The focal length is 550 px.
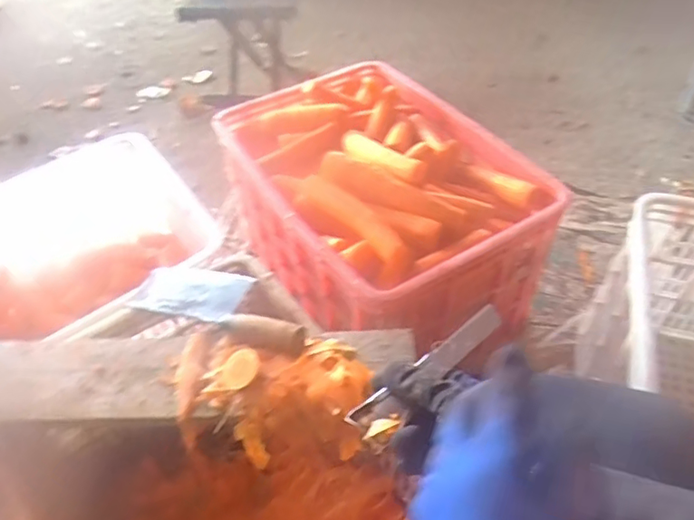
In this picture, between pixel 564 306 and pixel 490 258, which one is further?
pixel 564 306

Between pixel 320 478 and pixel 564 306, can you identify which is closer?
pixel 320 478

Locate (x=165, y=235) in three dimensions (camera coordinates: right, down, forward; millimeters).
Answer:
(-322, -43, 978)

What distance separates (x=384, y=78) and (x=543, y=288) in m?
0.49

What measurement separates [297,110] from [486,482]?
2.446 feet

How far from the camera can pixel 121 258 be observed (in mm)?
961

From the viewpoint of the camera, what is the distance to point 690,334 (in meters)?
0.91

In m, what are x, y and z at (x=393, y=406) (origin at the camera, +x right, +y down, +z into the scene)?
(0.037, 0.115, 0.435)

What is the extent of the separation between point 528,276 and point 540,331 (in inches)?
6.56

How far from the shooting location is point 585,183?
48.02 inches

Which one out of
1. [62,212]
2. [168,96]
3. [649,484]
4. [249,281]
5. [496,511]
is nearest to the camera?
[496,511]

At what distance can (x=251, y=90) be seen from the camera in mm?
1536

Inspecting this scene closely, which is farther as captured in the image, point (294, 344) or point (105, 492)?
point (105, 492)

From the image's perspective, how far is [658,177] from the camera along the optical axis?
1213 millimetres

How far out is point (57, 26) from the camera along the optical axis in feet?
5.85

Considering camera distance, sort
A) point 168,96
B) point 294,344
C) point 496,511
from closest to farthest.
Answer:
point 496,511 < point 294,344 < point 168,96

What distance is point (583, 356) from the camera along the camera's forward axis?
2.824ft

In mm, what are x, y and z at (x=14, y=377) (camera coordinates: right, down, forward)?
(-361, 127, 599)

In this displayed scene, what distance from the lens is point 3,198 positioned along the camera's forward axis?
0.92m

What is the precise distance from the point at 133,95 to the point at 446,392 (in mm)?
1481

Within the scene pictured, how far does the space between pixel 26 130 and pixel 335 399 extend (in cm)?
134.0

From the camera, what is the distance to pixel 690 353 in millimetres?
905

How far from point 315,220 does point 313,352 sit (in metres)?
0.23
